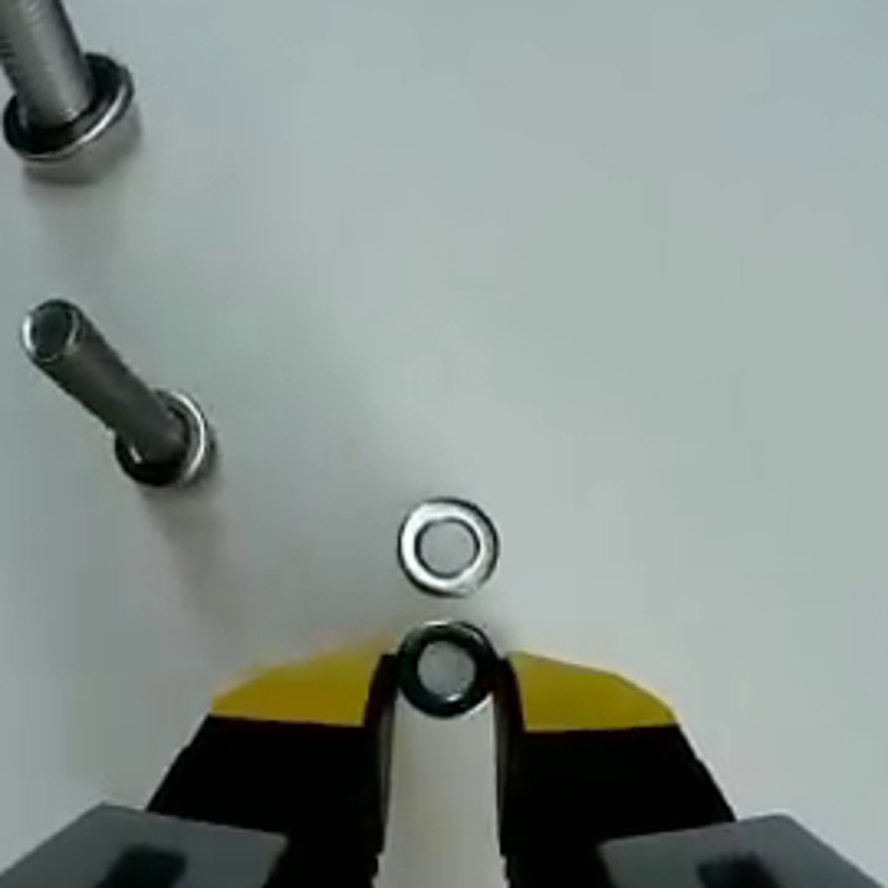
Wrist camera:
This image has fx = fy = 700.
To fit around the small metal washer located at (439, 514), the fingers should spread 1.9cm.
